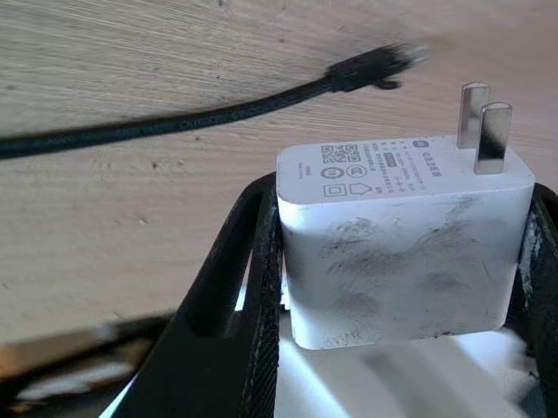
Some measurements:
9 centimetres: is the spot at x=346, y=319 farther than that from the camera?
Yes
I'd like the distance from the camera to the spot at x=377, y=48. In centimeters, please.
21.5 centimetres
Need the farther of the spot at x=518, y=125 and the spot at x=345, y=319 from the camera.
The spot at x=518, y=125
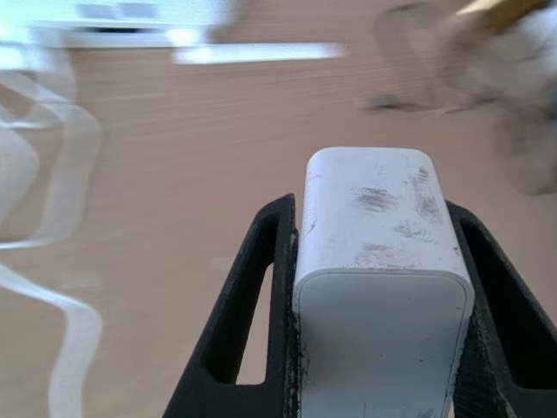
20 centimetres: is the scuffed white cube adapter at pixel x=379, y=305 farther than that from the camera?
No
I'd like the distance from the camera to the spot at x=243, y=108. In centimeters, please.
48.7 centimetres
Need the farther of the spot at x=113, y=244 and the spot at x=463, y=29 from the camera.
The spot at x=463, y=29
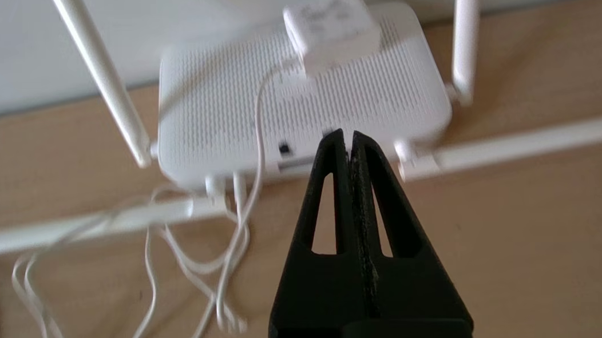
10 centimetres: is the spot at x=351, y=104 farther than that from the camera?
Yes
I'd like the distance from the camera to the spot at x=166, y=219. In centimeters, please.
28.6 centimetres
Need the farther of the spot at x=246, y=311 and the spot at x=16, y=176 from the camera.
The spot at x=16, y=176
